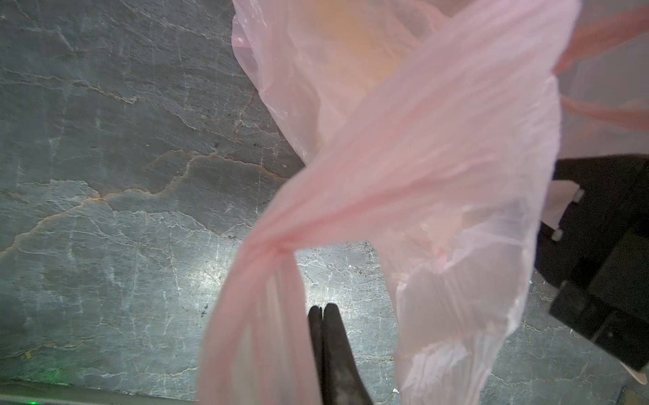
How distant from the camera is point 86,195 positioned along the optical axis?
152 millimetres

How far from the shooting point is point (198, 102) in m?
0.168

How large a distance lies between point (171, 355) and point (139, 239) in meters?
0.087

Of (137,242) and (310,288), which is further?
(310,288)

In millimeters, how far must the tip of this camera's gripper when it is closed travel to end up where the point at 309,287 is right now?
111

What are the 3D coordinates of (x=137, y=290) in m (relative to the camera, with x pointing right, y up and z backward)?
(-0.135, -0.065, -0.164)

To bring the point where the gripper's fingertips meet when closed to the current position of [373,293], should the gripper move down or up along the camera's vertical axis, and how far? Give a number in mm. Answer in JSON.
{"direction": "down", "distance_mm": 40}

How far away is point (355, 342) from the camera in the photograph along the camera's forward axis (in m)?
0.219

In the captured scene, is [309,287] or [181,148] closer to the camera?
[181,148]

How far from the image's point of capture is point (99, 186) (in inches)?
6.06

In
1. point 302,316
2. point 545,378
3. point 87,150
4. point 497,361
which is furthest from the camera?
point 545,378

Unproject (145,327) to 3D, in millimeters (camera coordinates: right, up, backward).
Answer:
(-131, -92, -167)

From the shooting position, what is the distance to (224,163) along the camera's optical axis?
0.176 meters

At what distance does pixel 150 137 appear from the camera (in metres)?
0.161

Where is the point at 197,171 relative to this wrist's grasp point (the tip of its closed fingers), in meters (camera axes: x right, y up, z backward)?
(-0.095, 0.066, -0.075)

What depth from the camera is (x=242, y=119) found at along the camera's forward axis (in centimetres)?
17.7

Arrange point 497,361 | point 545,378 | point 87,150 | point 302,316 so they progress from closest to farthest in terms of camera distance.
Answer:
point 302,316, point 87,150, point 497,361, point 545,378

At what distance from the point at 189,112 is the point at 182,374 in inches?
7.41

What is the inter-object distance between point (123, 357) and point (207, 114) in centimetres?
17.7

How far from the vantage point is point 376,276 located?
0.221 meters

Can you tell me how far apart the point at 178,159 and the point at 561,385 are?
0.539 meters

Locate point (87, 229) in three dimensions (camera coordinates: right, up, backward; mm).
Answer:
(-160, -22, -153)

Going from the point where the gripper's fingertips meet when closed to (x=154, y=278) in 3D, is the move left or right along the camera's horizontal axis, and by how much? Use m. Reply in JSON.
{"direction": "left", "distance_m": 0.124}

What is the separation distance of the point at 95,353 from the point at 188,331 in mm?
58

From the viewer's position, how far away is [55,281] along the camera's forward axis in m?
0.150

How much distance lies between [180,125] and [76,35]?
0.076 metres
